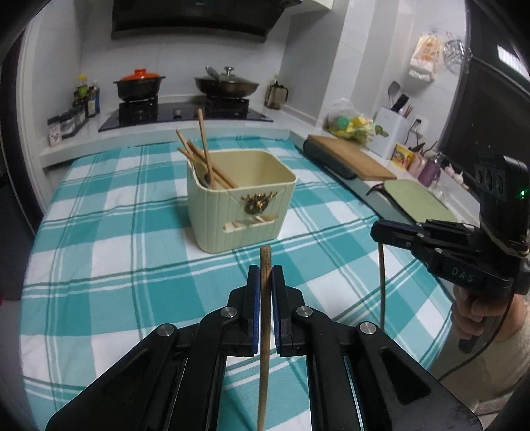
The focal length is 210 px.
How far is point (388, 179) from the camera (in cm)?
59.3
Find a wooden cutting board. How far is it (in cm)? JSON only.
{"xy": [348, 153], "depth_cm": 66.5}
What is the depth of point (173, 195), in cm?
42.4
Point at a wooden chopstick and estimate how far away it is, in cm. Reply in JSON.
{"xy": [201, 124], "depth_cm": 28.0}
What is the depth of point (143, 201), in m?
0.388
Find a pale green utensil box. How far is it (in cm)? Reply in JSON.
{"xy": [225, 222], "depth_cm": 29.5}
